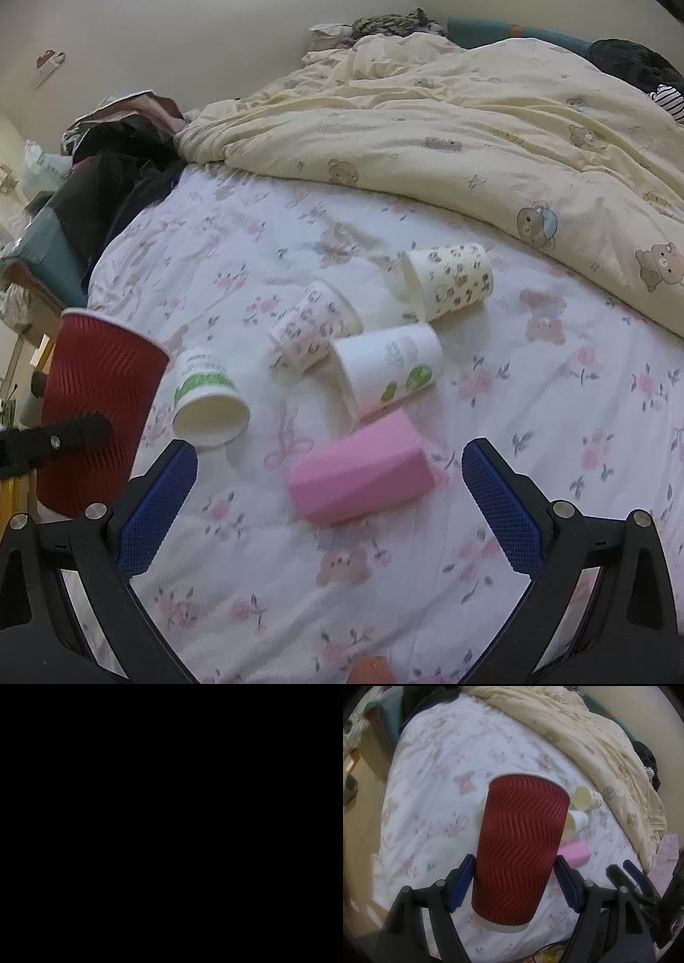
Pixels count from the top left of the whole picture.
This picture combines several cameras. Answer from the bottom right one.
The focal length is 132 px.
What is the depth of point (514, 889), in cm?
8.7
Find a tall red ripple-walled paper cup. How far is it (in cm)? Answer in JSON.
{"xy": [520, 848], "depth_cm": 8.8}
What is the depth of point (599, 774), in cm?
36.1
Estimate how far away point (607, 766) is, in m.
0.416
